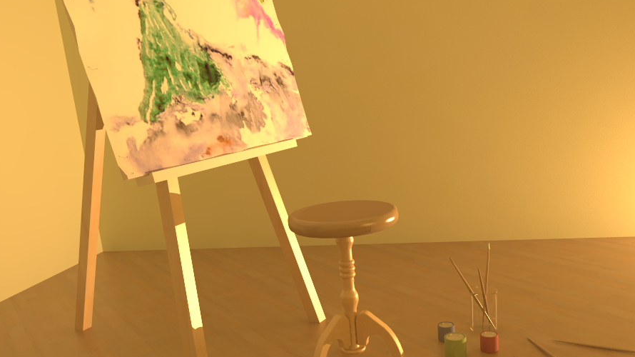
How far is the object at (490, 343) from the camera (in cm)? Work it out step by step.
Edges: (489, 330), (489, 353)
Real size ~ 7.8 cm
Size in pixels = 353 - 330 = 23 px
Focal length ~ 630 px
Depth = focal length * real size / size in pixels = 630 * 7.8 / 23 = 213.7 cm
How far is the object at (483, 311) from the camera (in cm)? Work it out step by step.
Edges: (495, 288), (495, 331)
Real size ~ 15.7 cm
Size in pixels = 331 - 288 = 43 px
Depth = focal length * real size / size in pixels = 630 * 15.7 / 43 = 230.0 cm
